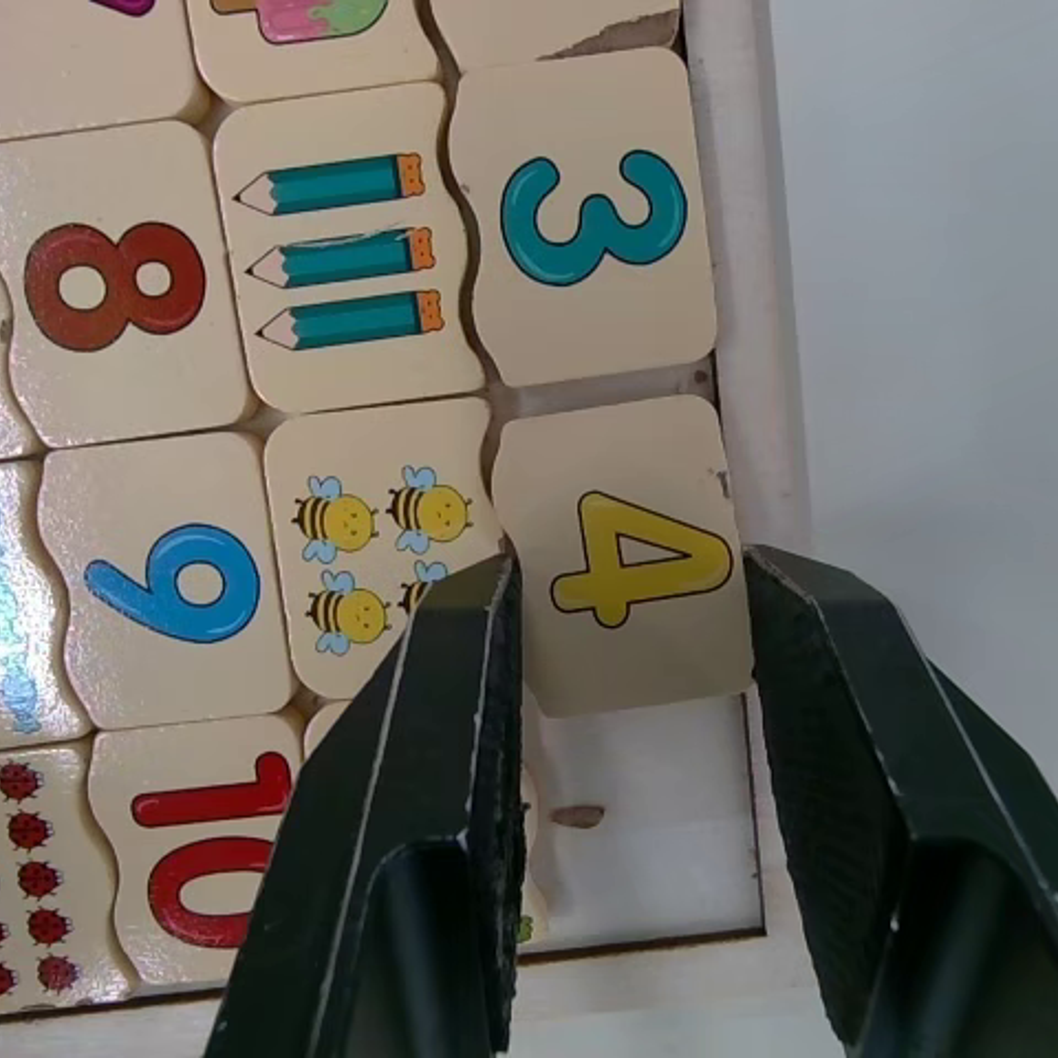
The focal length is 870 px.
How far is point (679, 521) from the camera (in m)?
0.099
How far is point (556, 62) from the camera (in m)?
0.097
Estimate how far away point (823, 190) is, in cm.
10.2
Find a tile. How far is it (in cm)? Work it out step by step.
Pixel: (349, 243)
Edge pixels: (325, 100), (371, 403)
Size in the image = √((371 − 325)² + (403 − 100)²) = 306 px
Physical size ≈ 3.4 cm
Distance = focal length × physical size ÷ size in the image = 870 × 3.4 ÷ 306 = 9.7 cm
